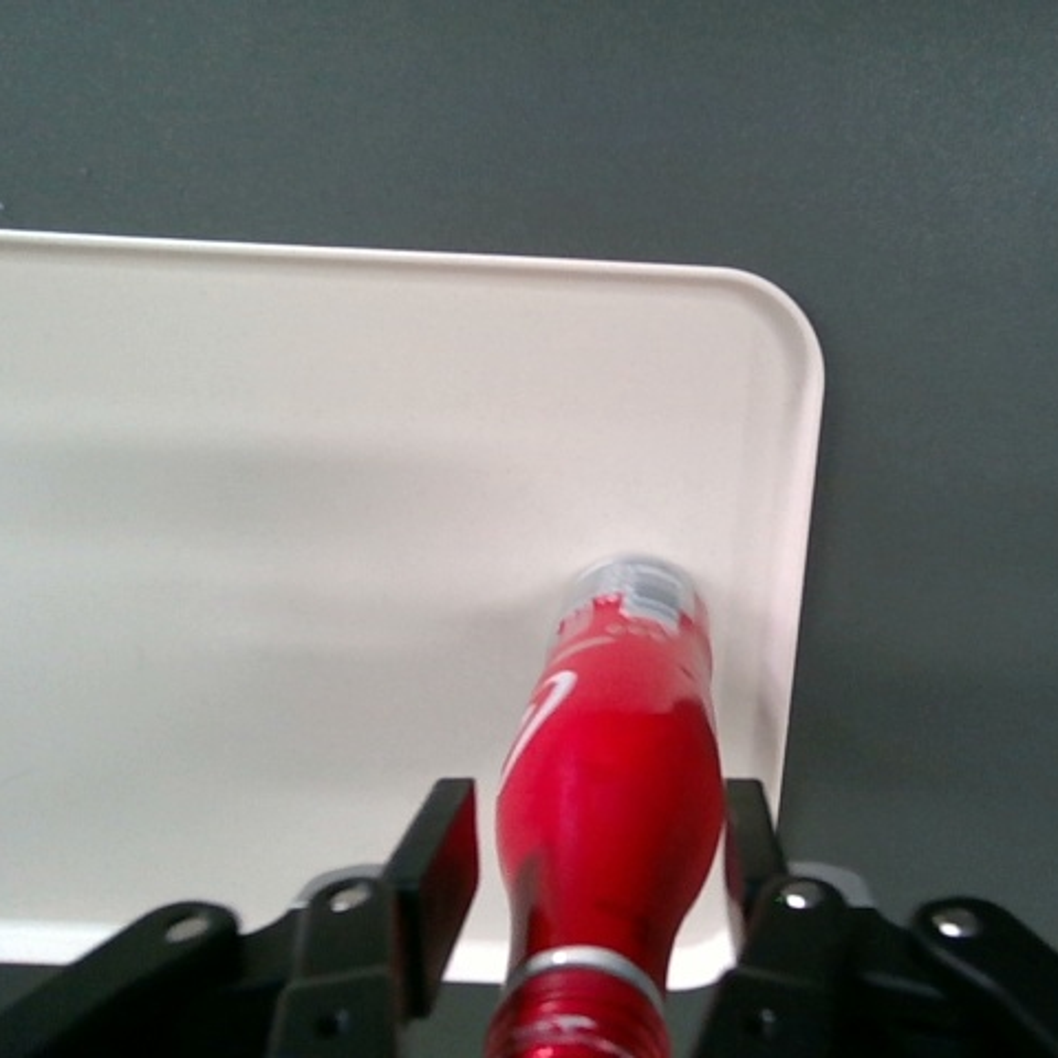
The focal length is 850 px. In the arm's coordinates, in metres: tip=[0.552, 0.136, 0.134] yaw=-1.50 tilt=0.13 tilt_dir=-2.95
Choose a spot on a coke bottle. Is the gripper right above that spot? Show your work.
Coke bottle: pixel (611, 748)
Where the gripper would land: (587, 821)
Error right in the image ≈ 0.005 m
Error up in the image ≈ 0.009 m
Image right, in the arm's axes = (cos(yaw), sin(yaw)) = (cos(-1.50), sin(-1.50)) = (0.071, -0.997)
Image up, in the arm's axes = (-sin(yaw), cos(yaw)) = (0.997, 0.071)
Move = error right · image right + error up · image up = 0.005 · (0.071, -0.997) + 0.009 · (0.997, 0.071) = (0.009, -0.004) m
New position = tip + move = (0.552, 0.136) + (0.009, -0.004) = (0.561, 0.132) m
Distance to move = √(0.009² + (-0.004)²) = 0.010 m
Lined up (within 0.02 m)? 0.010 < 0.02, so yes
